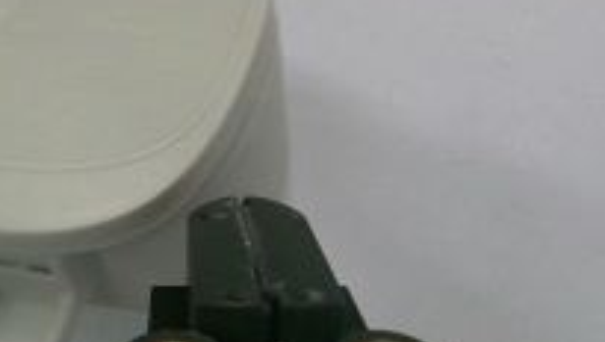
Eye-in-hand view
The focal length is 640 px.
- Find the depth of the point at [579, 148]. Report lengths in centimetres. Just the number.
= 24.7
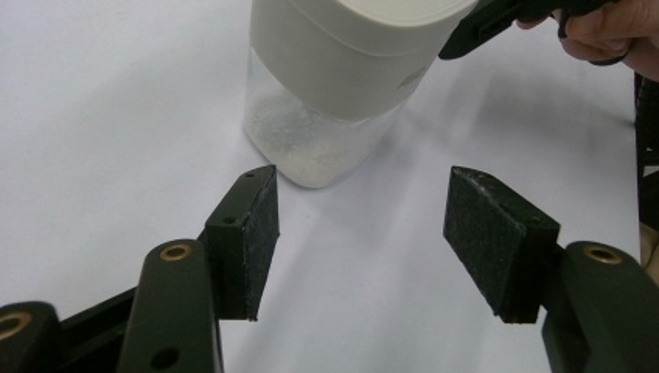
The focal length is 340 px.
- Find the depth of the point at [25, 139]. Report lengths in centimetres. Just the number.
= 17.0
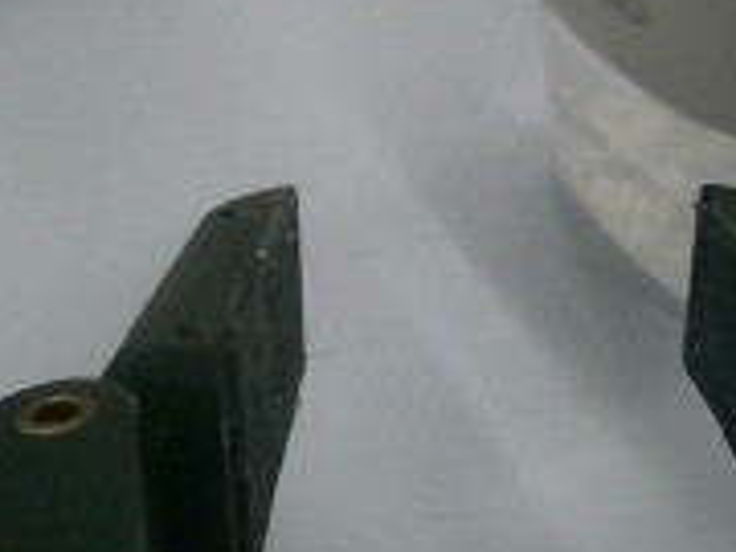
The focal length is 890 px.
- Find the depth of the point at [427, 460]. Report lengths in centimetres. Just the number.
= 19.2
